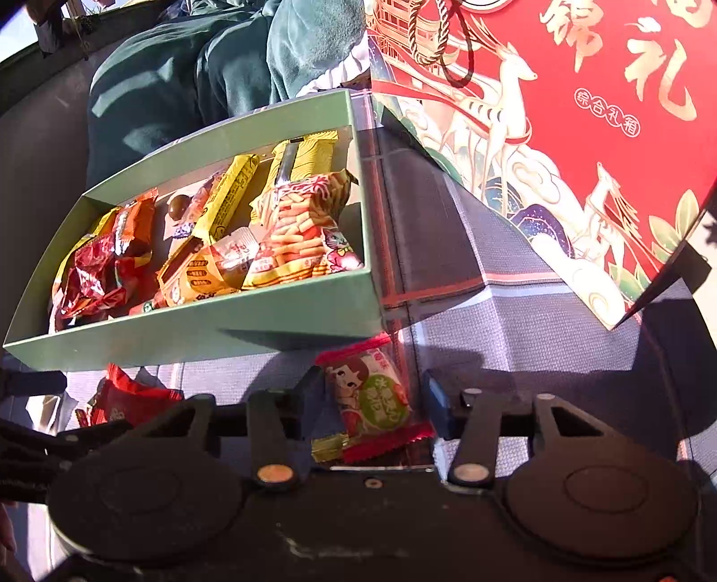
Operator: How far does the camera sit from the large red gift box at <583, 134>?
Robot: 131 millimetres
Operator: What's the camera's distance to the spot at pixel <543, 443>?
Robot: 63 millimetres
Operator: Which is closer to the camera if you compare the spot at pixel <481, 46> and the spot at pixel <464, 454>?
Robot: The spot at pixel <464, 454>
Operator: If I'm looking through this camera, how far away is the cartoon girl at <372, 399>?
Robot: 151 millimetres
